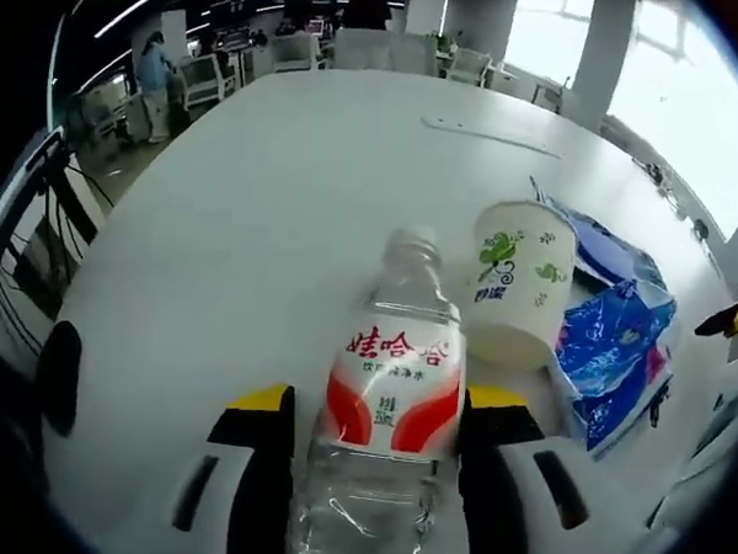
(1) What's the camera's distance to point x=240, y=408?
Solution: ~8.5 cm
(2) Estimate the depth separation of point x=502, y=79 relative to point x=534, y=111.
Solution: ~153.6 cm
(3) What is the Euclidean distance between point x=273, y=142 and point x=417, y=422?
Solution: ~34.3 cm
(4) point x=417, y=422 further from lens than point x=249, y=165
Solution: No
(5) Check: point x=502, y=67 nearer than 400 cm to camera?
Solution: Yes
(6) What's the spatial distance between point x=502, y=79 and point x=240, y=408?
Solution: ~363.7 cm
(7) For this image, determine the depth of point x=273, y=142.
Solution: ~29.2 cm
